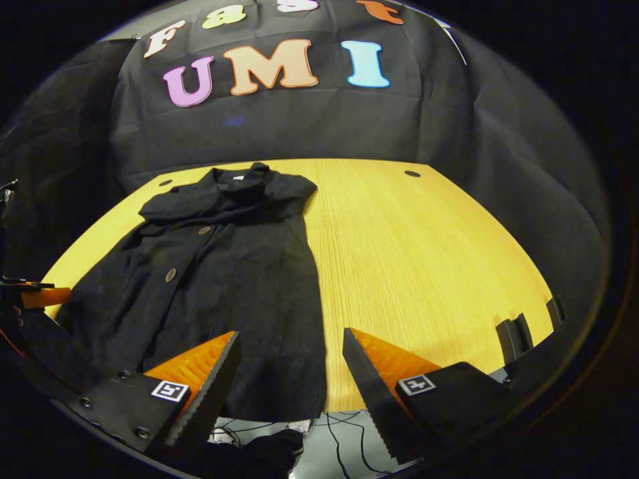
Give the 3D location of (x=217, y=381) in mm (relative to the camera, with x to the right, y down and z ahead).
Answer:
(-49, 82, 80)

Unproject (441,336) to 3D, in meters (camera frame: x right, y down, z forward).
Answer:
(0.144, 0.116, 0.197)

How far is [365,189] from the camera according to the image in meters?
0.517

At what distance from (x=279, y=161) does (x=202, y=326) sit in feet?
2.237

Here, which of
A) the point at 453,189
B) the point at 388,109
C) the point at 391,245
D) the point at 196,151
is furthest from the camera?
the point at 196,151

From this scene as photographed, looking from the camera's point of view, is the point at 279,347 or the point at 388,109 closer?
the point at 279,347

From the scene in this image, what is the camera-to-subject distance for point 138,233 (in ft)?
0.996

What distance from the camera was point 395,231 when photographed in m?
0.367

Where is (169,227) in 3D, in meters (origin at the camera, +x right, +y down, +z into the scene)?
(-0.269, -0.031, 0.332)

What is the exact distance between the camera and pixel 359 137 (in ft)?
2.641

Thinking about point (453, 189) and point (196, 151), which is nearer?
point (453, 189)

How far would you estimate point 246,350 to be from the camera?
173 millimetres

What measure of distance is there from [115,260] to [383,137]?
3.146 ft

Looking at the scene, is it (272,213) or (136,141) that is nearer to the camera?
(272,213)

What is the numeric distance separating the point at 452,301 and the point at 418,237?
0.485 feet

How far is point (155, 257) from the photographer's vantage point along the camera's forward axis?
268 mm

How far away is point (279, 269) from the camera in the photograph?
26.9cm

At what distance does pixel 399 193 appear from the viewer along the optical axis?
51.3 centimetres

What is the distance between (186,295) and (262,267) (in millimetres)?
105

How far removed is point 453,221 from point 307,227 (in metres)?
0.312

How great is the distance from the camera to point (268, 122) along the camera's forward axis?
0.788 m

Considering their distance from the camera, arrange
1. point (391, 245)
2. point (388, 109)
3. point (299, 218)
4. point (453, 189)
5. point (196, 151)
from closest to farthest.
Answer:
point (391, 245) < point (299, 218) < point (453, 189) < point (388, 109) < point (196, 151)

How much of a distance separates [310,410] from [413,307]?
0.560 feet
